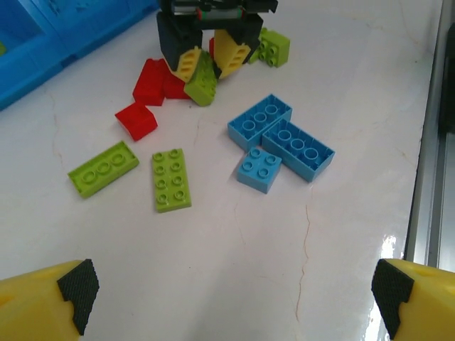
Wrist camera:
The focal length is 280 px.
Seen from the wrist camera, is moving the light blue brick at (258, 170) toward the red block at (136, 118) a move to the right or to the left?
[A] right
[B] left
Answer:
B
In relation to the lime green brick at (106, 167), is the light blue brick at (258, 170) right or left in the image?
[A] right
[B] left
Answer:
A
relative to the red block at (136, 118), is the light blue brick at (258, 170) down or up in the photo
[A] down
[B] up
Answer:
A
